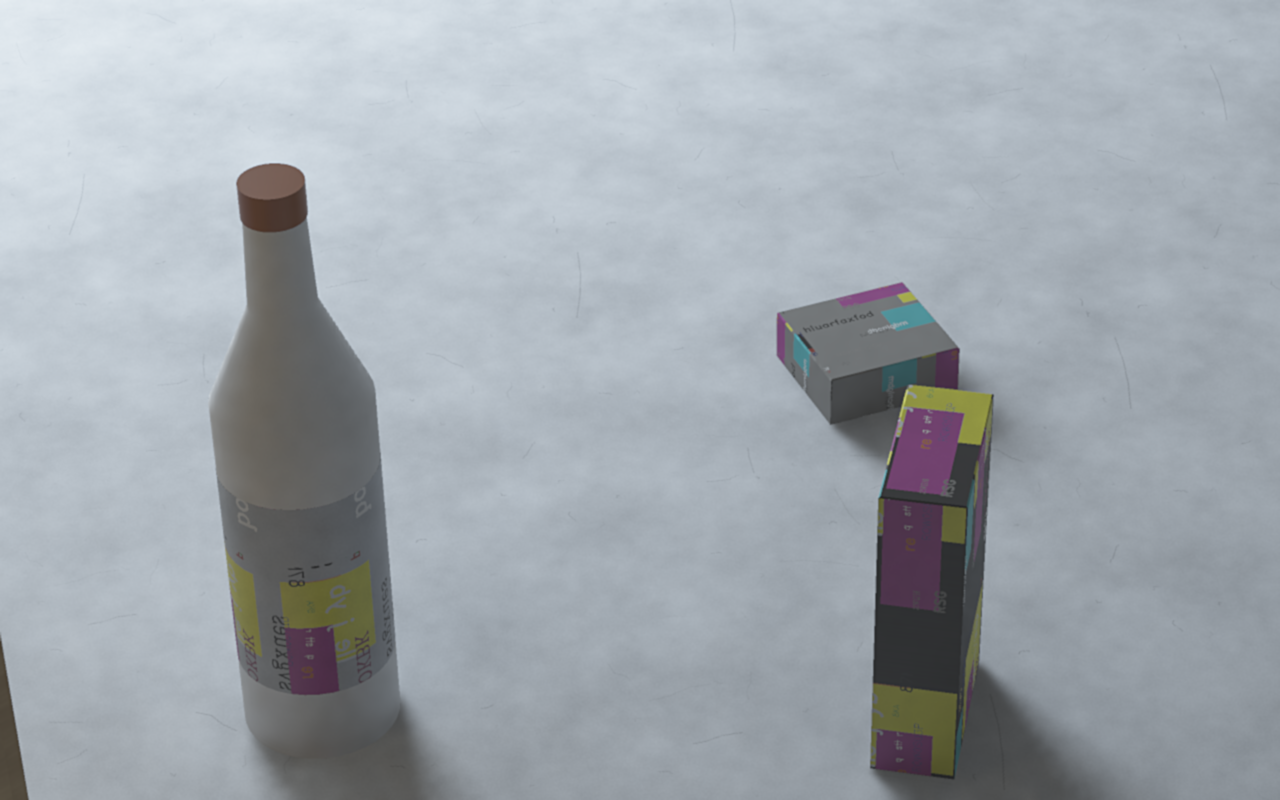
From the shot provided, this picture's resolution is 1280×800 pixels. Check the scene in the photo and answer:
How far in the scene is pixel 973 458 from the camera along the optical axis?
1.48 m

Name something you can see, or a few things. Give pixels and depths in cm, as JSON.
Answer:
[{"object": "box", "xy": [930, 580], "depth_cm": 147.9}]

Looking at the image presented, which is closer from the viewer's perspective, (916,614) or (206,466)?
(916,614)

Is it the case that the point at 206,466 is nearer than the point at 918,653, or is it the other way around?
the point at 918,653

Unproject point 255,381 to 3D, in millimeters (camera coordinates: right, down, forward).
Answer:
(-171, -8, 1455)

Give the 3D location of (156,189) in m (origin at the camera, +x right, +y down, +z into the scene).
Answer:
(-0.294, -0.128, 1.989)

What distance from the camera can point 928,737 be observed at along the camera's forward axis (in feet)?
5.03

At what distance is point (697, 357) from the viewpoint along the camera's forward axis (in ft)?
6.01

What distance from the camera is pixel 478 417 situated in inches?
70.49

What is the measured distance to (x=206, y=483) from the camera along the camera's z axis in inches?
68.75

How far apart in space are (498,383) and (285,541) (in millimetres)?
345

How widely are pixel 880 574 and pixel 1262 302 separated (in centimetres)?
47.6

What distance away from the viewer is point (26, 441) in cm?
178.0

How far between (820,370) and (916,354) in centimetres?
5.4

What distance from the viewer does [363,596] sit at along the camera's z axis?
59.98 inches

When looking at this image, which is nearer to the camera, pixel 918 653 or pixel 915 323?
pixel 918 653

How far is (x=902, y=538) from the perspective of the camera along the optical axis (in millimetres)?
1469

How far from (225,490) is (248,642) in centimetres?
8.7
